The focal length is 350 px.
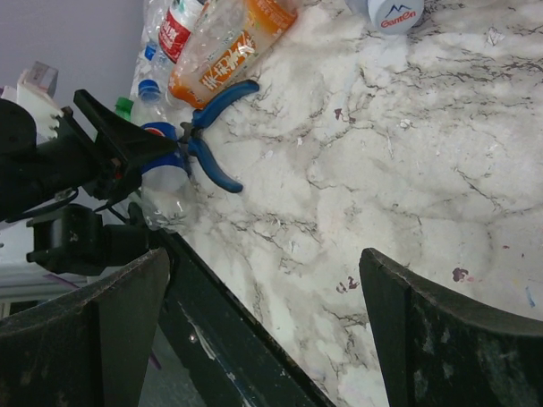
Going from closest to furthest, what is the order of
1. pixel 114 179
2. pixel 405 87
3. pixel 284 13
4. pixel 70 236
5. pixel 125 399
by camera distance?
pixel 125 399
pixel 405 87
pixel 284 13
pixel 114 179
pixel 70 236

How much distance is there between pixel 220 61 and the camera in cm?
37.2

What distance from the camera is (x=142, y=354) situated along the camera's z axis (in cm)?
12.0

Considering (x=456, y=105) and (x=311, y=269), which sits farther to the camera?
(x=311, y=269)

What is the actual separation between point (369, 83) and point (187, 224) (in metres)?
0.30

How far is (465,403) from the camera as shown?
6.7cm

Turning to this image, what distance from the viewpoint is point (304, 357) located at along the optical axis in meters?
0.29

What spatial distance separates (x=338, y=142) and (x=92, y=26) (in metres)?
0.58

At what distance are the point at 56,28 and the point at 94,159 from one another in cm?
38.8

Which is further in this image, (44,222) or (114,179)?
(44,222)

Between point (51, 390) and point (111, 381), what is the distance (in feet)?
0.09

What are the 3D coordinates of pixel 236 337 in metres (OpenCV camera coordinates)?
(-0.037, 0.142, 0.369)

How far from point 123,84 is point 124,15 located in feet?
0.41

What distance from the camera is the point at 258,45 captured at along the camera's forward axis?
34.6cm

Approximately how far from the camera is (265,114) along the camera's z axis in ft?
1.17

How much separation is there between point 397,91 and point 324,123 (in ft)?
0.22

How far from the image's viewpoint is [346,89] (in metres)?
0.28

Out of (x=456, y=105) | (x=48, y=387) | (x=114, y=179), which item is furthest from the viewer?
(x=114, y=179)

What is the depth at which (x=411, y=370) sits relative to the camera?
0.301ft

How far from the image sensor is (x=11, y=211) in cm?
32.8

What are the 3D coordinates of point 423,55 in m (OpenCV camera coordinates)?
(0.102, -0.100, 0.234)

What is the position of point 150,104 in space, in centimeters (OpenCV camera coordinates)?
(-20.1, -16.5, 58.7)

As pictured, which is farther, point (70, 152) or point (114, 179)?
point (114, 179)
